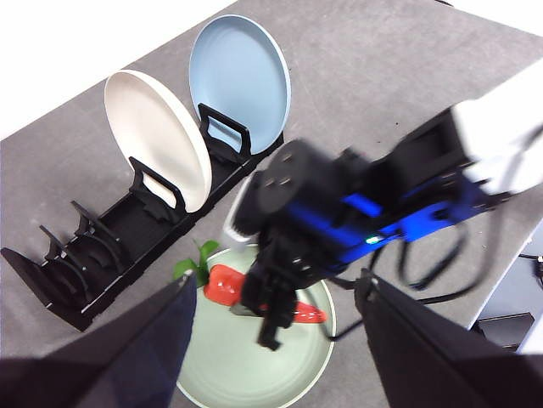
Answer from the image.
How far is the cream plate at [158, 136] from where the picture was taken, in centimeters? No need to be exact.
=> Its depth is about 54 cm.
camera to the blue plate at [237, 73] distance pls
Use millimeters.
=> 591 mm from the camera.
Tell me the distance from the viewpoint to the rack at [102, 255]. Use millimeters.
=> Maybe 528 mm.
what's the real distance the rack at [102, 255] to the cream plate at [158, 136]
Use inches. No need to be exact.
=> Approximately 7 in.
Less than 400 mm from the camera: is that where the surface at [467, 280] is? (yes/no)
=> No.
